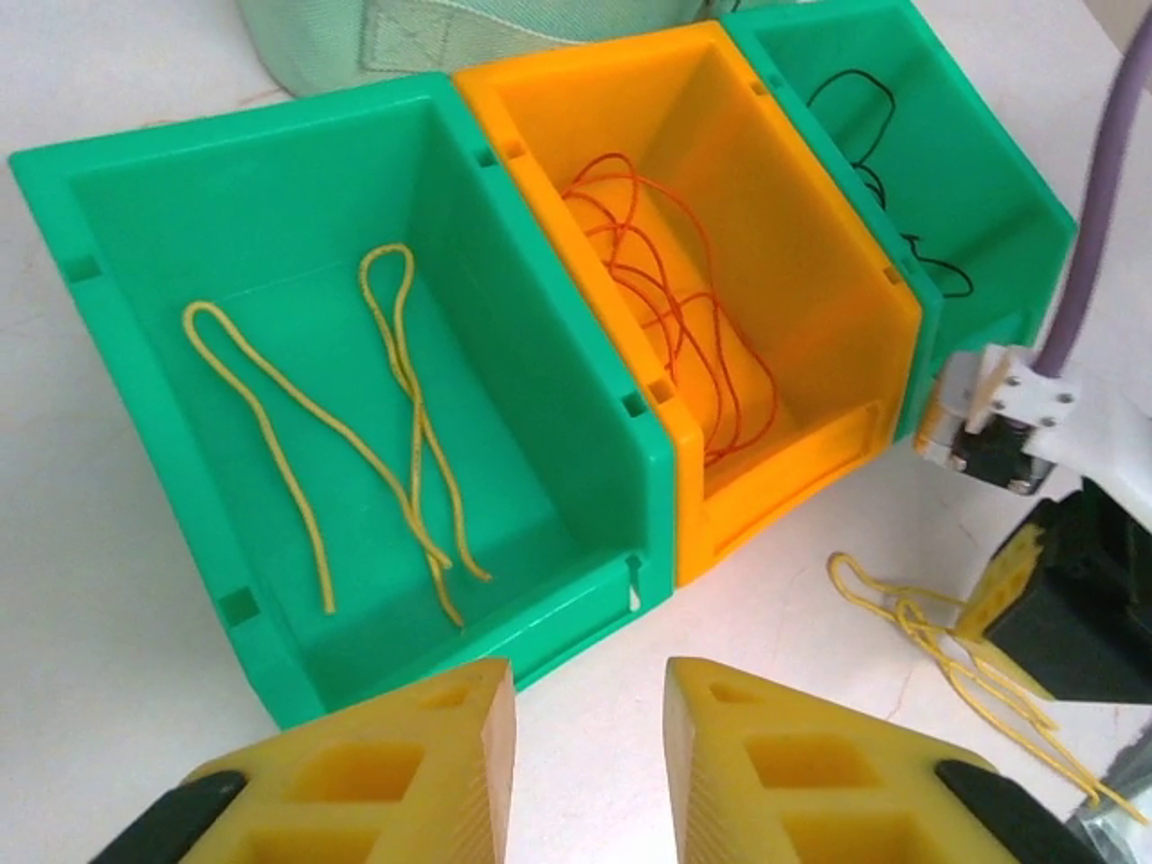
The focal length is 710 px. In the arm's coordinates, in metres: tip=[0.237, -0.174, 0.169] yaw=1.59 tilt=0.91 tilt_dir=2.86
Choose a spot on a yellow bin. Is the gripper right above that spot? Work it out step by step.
Yellow bin: pixel (814, 305)
Where the gripper would land: (420, 717)
Error right in the picture: about 0.135 m
Error up in the picture: about 0.151 m
Picture right, in the arm's axes = (cos(yaw), sin(yaw)) = (cos(1.59), sin(1.59)) = (-0.019, 1.000)
Picture up, in the arm's axes = (-sin(yaw), cos(yaw)) = (-1.000, -0.019)
Move = error right * picture right + error up * picture up = 0.135 * (-0.019, 1.000) + 0.151 * (-1.000, -0.019) = (-0.154, 0.132) m
Goal = tip + move = (0.237, -0.174) + (-0.154, 0.132) = (0.083, -0.042) m
Length of the move = sqrt((-0.154)^2 + 0.132^2) = 0.203 m
Lined up (within 0.02 m)? 0.203 >= 0.02, so no
